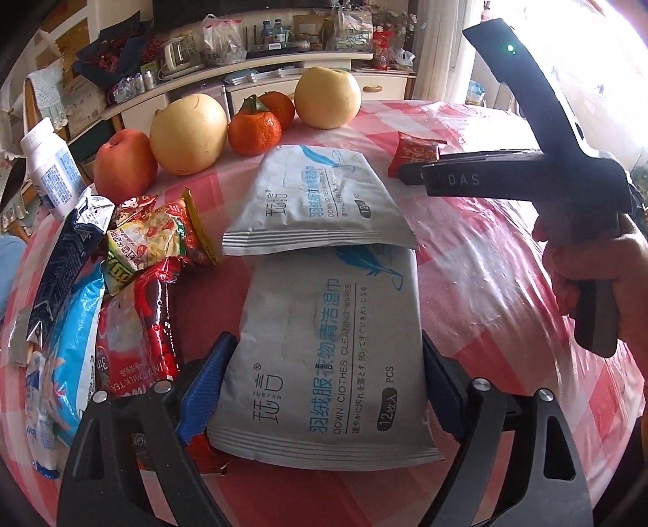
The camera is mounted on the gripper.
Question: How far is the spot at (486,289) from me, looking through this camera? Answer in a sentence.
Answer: The camera is 0.140 metres from the spot at (486,289).

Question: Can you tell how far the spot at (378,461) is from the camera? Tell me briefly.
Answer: 0.073 metres, roughly.

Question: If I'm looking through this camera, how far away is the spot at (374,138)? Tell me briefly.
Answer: 0.254 metres, roughly.

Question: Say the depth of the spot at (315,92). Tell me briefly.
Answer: About 0.222 metres.

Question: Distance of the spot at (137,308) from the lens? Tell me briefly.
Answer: Approximately 0.095 metres.

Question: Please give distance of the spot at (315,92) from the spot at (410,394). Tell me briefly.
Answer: Straight line: 0.279 metres.

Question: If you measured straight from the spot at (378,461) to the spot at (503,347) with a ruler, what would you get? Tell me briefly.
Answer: 0.100 metres

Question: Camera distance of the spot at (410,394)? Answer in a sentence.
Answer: It's about 0.086 metres away.

